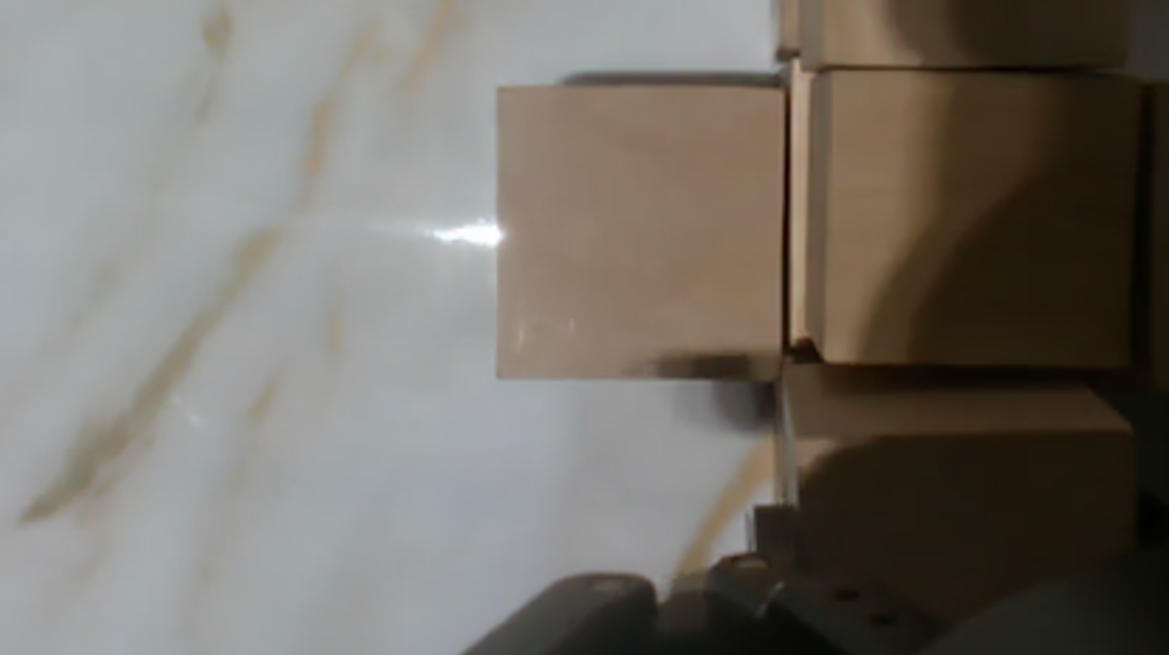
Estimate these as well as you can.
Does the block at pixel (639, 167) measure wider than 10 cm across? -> No.
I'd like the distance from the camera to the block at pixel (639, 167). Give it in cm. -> Roughly 25.0 cm.
